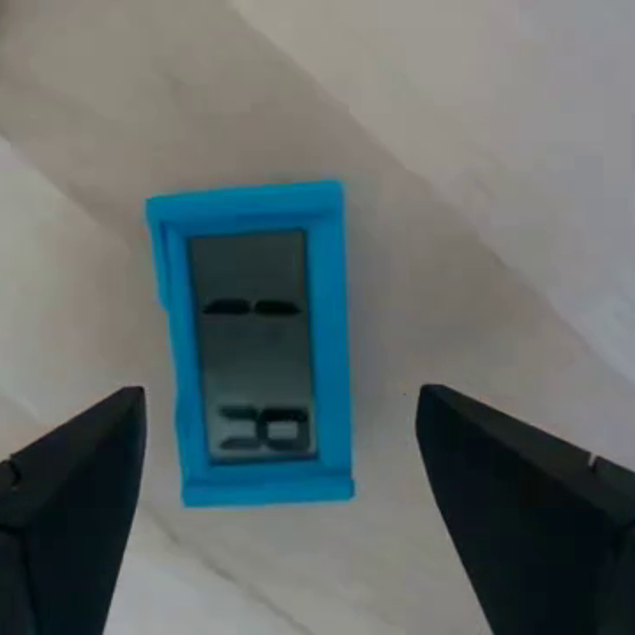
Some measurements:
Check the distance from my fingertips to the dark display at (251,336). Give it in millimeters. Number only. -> 16
